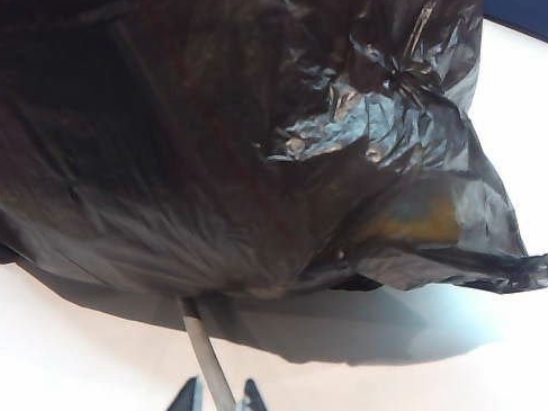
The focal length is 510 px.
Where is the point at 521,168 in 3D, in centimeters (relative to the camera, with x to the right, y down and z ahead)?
(12.5, -1.9, 26.1)

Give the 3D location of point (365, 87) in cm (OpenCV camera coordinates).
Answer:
(2.5, -3.3, 14.1)

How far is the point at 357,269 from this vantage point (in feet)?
0.49

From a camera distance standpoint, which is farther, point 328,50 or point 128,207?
point 128,207

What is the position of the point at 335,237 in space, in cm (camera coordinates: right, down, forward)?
(1.8, 0.9, 14.7)

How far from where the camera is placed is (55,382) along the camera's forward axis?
0.714ft

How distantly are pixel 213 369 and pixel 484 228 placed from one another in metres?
0.12

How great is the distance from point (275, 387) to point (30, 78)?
0.465 feet

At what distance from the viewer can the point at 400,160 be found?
134mm

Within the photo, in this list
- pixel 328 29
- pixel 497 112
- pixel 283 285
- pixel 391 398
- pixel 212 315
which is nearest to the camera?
pixel 328 29

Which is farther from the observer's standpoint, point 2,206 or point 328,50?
point 2,206

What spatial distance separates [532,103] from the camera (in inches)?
11.55

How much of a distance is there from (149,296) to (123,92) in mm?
121

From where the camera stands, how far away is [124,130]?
15.4 centimetres

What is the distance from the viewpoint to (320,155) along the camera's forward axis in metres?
0.14

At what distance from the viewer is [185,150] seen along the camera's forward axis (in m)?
0.15

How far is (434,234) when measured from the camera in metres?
0.14

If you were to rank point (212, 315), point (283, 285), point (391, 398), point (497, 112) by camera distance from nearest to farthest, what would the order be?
point (283, 285), point (391, 398), point (212, 315), point (497, 112)

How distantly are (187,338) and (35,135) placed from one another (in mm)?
105

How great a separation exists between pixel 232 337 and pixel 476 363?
97 millimetres

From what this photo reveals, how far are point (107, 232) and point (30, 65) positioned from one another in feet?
0.20

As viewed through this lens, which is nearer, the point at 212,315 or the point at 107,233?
the point at 107,233

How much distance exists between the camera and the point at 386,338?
0.21 metres
